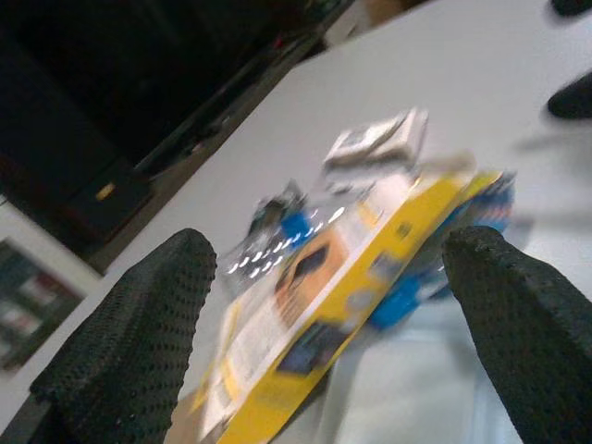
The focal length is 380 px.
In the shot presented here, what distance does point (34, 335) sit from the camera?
92.2 cm

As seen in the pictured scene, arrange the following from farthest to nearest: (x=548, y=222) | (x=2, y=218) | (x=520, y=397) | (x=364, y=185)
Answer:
(x=2, y=218), (x=364, y=185), (x=548, y=222), (x=520, y=397)

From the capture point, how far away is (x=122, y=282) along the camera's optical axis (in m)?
0.072

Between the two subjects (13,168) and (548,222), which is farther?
(13,168)

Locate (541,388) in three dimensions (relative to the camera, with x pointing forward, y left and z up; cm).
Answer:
(6.1, -4.0, -2.7)

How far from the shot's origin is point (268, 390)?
0.202 m

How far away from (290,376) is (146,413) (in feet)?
0.486

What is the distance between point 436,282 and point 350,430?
0.086 metres

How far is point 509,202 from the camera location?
0.244 m

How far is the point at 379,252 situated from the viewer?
17.3 cm

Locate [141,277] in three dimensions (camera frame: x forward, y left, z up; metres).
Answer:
(0.072, 0.030, -0.011)

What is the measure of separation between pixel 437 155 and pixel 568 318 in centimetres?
30.5

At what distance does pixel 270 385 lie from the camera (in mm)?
201

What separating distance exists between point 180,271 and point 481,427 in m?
0.137

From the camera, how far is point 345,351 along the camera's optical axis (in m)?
0.204

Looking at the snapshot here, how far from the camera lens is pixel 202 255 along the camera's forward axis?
9.2 centimetres

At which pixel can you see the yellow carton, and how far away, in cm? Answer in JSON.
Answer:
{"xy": [314, 324], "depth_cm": 18.8}

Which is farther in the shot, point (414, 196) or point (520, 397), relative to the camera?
point (414, 196)
